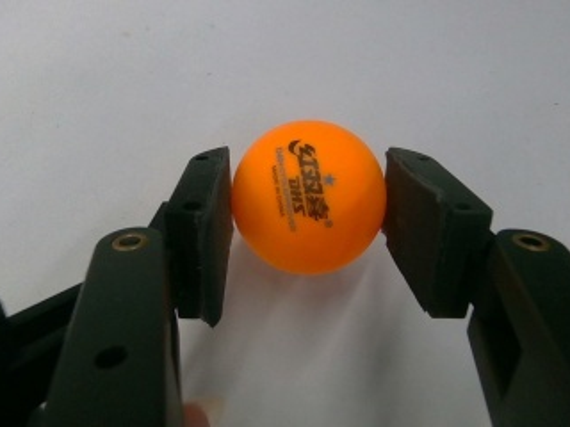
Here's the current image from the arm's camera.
Locate an orange ball and estimate the distance from the camera (centimeters). If something is missing from the image, reply "unknown".
Answer: (309, 196), 8.2 cm
How far from the camera would you say the spot at (186, 363) is in centimeters?
Answer: 11.2 cm
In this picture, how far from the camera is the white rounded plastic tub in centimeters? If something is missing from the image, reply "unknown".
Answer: unknown
Any idea how far the spot at (478, 82) is from the spot at (200, 201) in centimeters?
Answer: 15.1 cm
